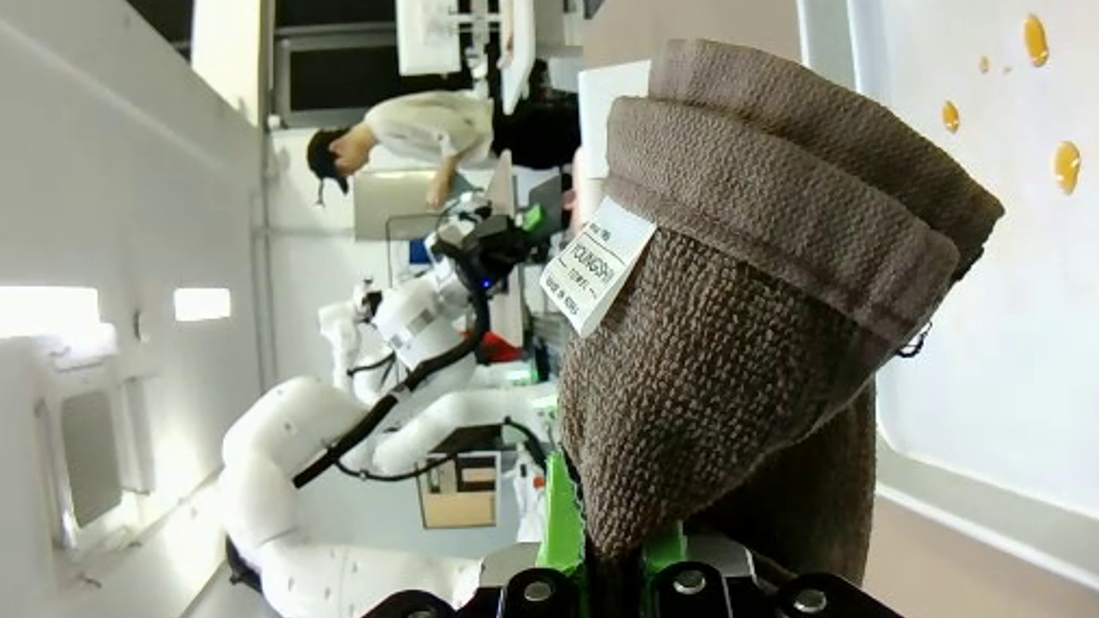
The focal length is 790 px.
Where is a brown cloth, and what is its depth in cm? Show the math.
Position in the image: (816, 228)
Edge pixels: (664, 528), (836, 85)
Apparent size = √((836 − 664)² + (528 − 85)²) = 475 px
Real size ≈ 6.9 cm
Distance from the camera = focal length × real size / apparent size = 790 × 6.9 / 475 = 11.5 cm
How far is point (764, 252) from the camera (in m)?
0.106
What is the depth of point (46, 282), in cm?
245.7
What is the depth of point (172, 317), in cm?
376.4
